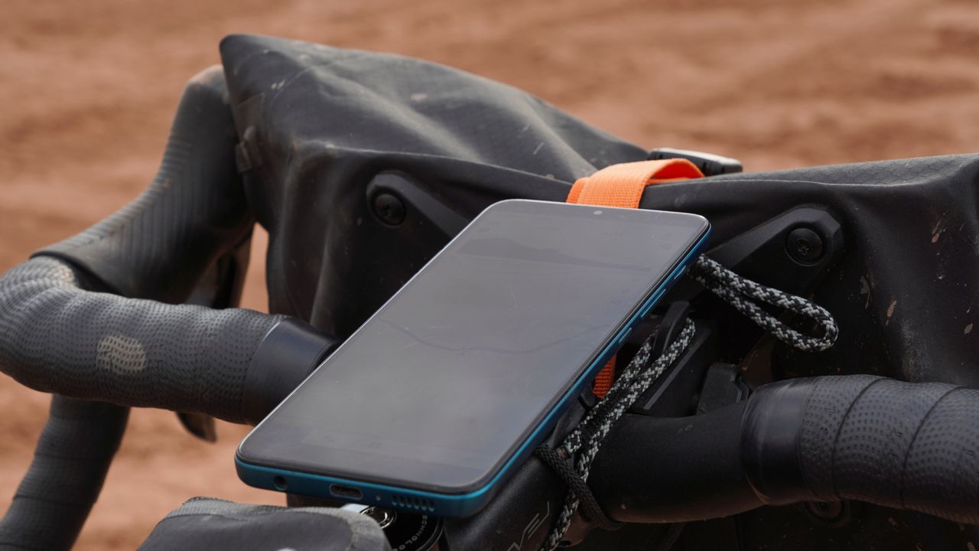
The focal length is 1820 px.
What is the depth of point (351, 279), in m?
0.698
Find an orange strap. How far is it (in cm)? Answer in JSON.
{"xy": [626, 196], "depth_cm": 63.0}
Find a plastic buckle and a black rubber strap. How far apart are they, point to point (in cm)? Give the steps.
Plastic buckle: pixel (699, 160), depth ≈ 72.8 cm
Black rubber strap: pixel (577, 487), depth ≈ 55.6 cm
Gap across the image ≈ 12.5 cm
Depth gap = 72.8 - 55.6 = 17.2 cm
Total distance = √(gap across the image² + depth gap²) = √(12.5² + 17.2²) = 21.3 cm
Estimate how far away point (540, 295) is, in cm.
57.6
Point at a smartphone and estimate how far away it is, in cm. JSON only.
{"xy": [471, 357], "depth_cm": 55.4}
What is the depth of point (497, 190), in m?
0.655
